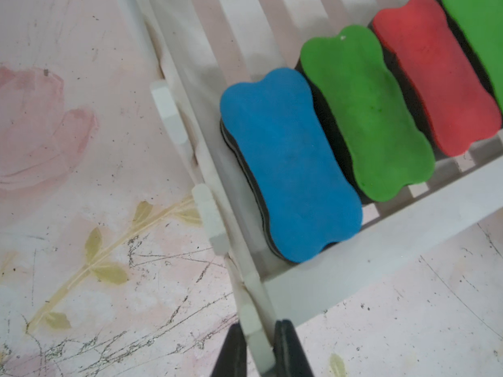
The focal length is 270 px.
- I'd like to know the width of the blue eraser located at (272, 128). No need to be exact. Tell me briefly.
- Width-wise, the blue eraser located at (272, 128) comes in at 33mm.
- how long is the blue eraser located at (272, 128)
No need to be exact. Tell me briefly.
- Measured end to end, the blue eraser located at (272, 128) is approximately 63mm.
